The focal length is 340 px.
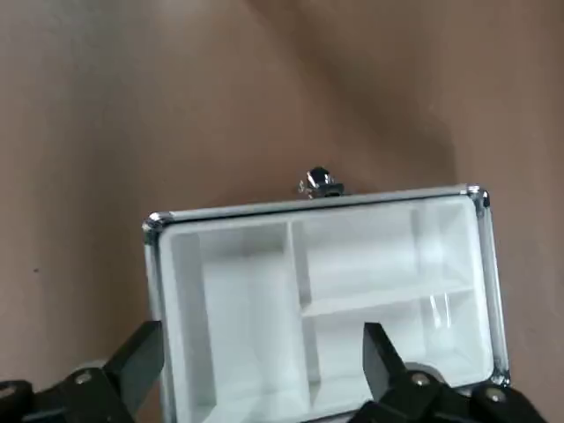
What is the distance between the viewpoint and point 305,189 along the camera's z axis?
26.5cm

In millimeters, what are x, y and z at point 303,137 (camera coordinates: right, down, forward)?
(21, -82, 357)

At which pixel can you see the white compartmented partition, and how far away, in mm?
(335, 300), 269 mm

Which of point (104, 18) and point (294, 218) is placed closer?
point (294, 218)

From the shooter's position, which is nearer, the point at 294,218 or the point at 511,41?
the point at 294,218

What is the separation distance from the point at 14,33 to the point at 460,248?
1.432 ft

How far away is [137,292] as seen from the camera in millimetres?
320

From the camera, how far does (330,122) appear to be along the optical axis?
36.4 centimetres

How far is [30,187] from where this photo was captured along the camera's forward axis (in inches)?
12.13

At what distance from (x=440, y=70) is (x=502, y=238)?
20.9cm

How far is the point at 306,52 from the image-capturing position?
14.27 inches

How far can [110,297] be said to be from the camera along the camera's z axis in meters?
0.32

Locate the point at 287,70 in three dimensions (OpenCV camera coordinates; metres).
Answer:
(0.004, -0.153, 0.358)

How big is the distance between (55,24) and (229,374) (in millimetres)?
353

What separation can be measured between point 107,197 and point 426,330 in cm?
30.9

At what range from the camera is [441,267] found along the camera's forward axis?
0.29 m

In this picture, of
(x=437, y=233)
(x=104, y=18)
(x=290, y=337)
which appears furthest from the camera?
(x=104, y=18)

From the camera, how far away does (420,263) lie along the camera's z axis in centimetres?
28.4
